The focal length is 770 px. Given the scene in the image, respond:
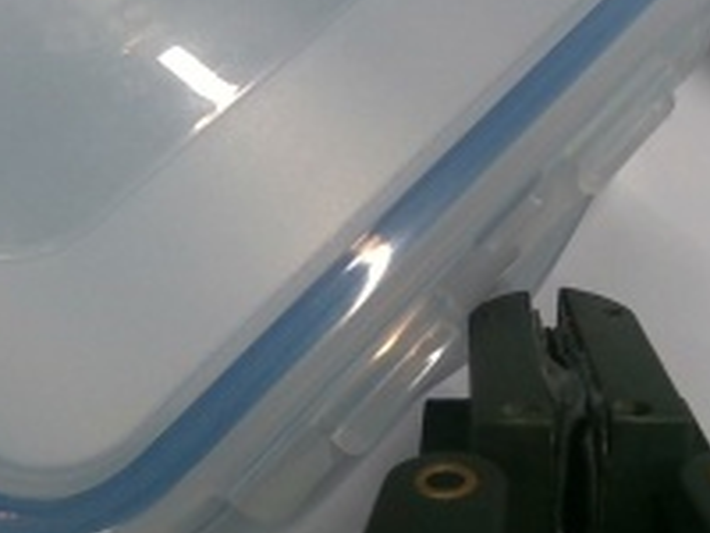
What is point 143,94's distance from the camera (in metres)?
0.181

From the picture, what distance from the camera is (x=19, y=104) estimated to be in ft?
0.604

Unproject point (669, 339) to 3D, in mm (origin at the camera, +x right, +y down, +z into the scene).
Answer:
(60, 14, 141)

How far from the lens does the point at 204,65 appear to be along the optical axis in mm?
183

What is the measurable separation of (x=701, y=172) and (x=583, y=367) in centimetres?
8.9

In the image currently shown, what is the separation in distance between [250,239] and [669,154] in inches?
3.51

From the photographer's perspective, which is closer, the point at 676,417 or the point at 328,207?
the point at 676,417

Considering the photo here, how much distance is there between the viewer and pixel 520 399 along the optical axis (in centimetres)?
8.0

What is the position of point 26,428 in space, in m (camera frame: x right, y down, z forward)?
(-0.054, 0.028, 0.139)

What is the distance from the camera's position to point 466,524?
0.209ft

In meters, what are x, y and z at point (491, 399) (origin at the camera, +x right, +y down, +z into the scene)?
(0.015, 0.014, 0.081)

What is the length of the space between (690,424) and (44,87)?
0.161 m

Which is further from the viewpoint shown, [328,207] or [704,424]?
[328,207]

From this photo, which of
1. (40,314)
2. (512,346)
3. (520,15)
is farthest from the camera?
(520,15)

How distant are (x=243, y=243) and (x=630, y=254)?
3.04 inches

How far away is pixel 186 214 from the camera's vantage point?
165 mm

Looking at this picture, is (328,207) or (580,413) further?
(328,207)

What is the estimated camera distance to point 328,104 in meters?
0.174

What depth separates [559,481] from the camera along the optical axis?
3.05 inches

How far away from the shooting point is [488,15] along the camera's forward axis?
0.179m

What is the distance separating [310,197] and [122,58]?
5.8 centimetres

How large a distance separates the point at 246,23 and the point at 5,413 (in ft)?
0.326

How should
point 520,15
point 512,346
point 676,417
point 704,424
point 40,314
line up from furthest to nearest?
point 520,15, point 40,314, point 704,424, point 512,346, point 676,417
